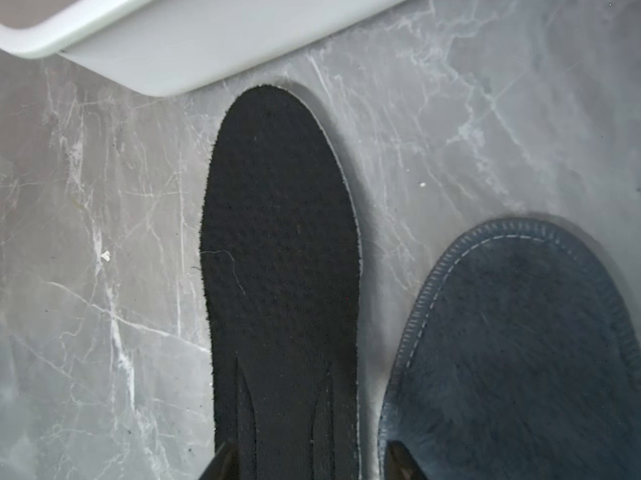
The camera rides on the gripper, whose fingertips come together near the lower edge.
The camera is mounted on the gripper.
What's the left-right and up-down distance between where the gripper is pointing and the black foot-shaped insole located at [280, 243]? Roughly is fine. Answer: Left by 0.02 m and up by 0.03 m
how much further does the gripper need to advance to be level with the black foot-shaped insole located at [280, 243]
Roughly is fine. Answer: Around 0.08 m
